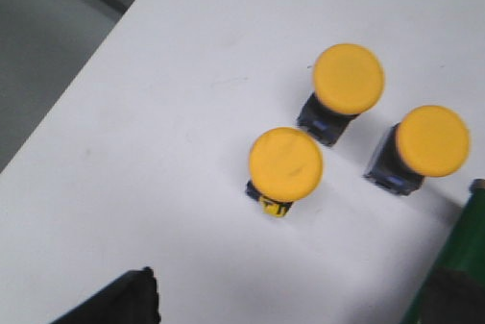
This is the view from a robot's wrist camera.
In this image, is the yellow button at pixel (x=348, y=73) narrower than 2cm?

No.

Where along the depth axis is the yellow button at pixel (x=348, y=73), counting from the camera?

Approximately 24.3cm.

